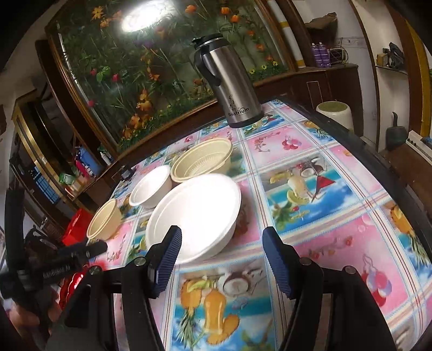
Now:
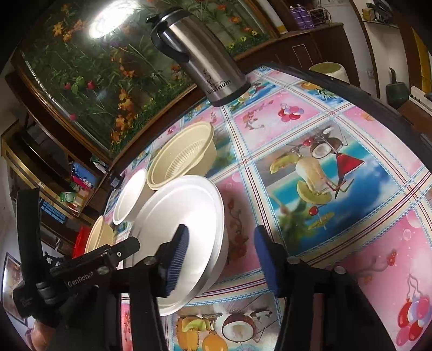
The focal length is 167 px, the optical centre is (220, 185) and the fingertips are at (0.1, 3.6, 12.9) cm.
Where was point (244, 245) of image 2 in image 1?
[246, 226]
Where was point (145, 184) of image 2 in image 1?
[169, 176]
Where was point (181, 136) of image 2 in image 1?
[202, 146]
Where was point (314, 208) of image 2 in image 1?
[296, 207]
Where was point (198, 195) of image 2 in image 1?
[218, 189]
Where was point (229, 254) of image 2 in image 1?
[234, 233]
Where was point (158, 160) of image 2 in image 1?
[180, 161]
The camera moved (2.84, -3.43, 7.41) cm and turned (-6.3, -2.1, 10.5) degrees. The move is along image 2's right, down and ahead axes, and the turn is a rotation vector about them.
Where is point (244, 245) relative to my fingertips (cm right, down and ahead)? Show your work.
In image 1: (246, 226)
Lens distortion: small
Corrected for the turn = (246, 226) rotated by (6.3, 2.1, -10.5) degrees = (257, 201)
Shift in y = 201 - 245 = -44 px
Pixels from centre = 201 - 185 = 16 px
Depth = (focal length × move down - pixels from centre × move ahead) / shift = (167 × (-3.43) - 16 × 7.41) / (-44) = (-572.81 - 118.56) / (-44) = -691.37 / (-44) = 15.7 cm
Right of the camera ≈ 2.4 cm
Down from the camera ≈ 6.0 cm
Offset = (right, down, depth) - fingertips = (2.4, 6.0, 15.7) - (0.1, 3.6, 12.9) = (2.3, 2.4, 2.8) cm
Between the fingers? no
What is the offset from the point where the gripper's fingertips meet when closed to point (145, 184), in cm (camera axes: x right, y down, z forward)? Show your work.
In image 1: (169, 176)
Lens distortion: too large to triangulate
Depth ≈ 27.3 cm
Right of the camera ≈ -13.2 cm
Down from the camera ≈ -0.3 cm
Offset = (right, down, depth) - fingertips = (-13.2, -0.3, 27.3) - (0.1, 3.6, 12.9) = (-13.3, -3.9, 14.4) cm
Between the fingers? no
